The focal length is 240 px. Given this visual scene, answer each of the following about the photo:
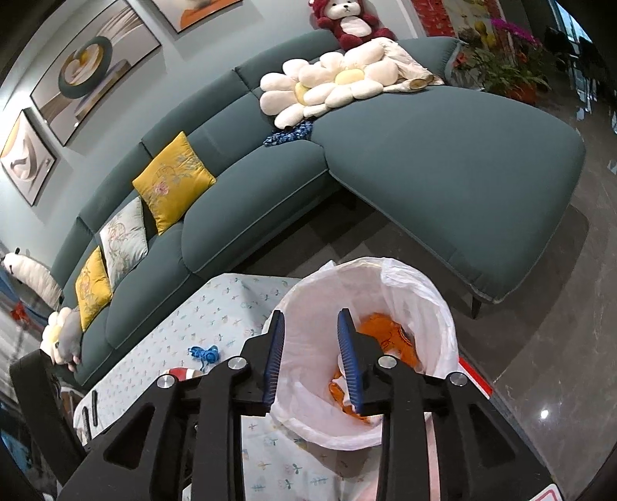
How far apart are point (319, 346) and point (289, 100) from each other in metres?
1.231

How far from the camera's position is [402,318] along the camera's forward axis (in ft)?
1.203

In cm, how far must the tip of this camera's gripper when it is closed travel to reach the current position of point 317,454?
23.5

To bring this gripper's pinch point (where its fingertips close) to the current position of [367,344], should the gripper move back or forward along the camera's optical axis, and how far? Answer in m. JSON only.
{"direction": "back", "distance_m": 0.041}

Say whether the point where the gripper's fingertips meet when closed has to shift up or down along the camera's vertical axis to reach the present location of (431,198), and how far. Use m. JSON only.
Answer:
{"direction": "up", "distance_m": 0.167}

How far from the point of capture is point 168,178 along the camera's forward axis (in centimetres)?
101.9

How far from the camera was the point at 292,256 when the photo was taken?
3.703ft

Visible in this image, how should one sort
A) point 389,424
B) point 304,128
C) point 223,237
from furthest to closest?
point 304,128
point 223,237
point 389,424

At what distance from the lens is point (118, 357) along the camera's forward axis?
2.971ft

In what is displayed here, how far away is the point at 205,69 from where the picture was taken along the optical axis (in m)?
1.022

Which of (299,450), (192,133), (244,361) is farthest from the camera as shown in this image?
(192,133)

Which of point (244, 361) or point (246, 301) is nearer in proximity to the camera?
point (244, 361)

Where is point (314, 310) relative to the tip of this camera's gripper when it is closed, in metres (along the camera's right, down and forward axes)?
(0.006, 0.047, 0.253)

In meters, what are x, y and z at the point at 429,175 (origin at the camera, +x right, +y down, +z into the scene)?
(0.275, -0.194, 0.479)

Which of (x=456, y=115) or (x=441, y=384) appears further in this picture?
(x=456, y=115)

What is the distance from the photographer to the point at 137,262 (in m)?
1.007

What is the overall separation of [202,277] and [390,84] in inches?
47.08

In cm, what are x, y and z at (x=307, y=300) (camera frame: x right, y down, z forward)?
(-0.3, 6.4, 36.8)

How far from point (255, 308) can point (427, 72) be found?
1.172m

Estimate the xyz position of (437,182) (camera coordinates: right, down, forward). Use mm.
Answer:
(282, -171, 459)

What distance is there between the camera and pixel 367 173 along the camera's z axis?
0.620 metres

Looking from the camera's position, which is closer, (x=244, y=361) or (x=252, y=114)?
(x=244, y=361)

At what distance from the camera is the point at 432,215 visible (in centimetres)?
44.8

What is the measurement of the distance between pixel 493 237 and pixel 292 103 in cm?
119.1

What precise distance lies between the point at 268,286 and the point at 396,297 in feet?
0.965

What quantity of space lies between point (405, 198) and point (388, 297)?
0.269 m

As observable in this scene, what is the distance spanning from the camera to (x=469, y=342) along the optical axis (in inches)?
22.22
